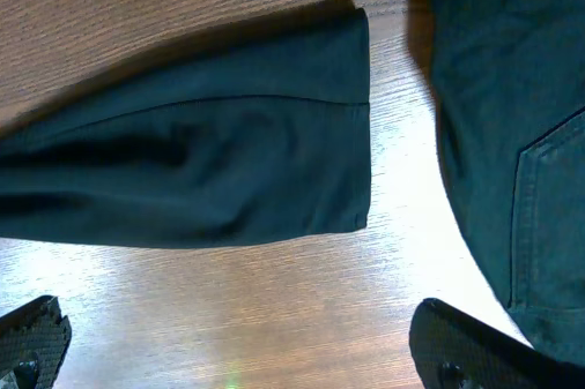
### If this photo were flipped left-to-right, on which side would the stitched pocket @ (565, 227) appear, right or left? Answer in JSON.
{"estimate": "left"}

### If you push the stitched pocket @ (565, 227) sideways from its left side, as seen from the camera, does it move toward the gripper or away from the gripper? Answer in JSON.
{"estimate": "away from the gripper"}

